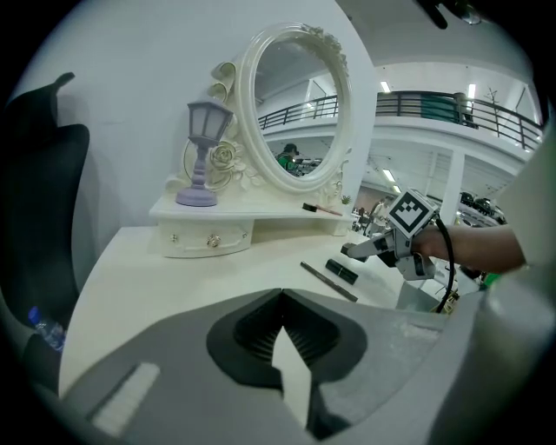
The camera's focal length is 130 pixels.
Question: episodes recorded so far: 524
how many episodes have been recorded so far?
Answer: 524 episodes have been recorded so far.

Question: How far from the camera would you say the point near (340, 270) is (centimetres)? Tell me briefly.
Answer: 25.6 cm, roughly.

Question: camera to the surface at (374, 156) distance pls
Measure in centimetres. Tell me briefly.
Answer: Around 305.7 cm.

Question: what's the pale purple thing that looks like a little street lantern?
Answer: it's a lantern-style table lamp or ornament.

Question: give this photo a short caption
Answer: white vanity table with an oval mirror

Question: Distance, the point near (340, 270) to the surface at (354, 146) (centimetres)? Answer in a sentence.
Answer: The distance is about 65.2 cm.

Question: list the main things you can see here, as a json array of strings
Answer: ["vanity table", "oval mirror", "purple lantern", "drawer", "black chair", "water bottle", "gripper", "person's arm", "railing"]

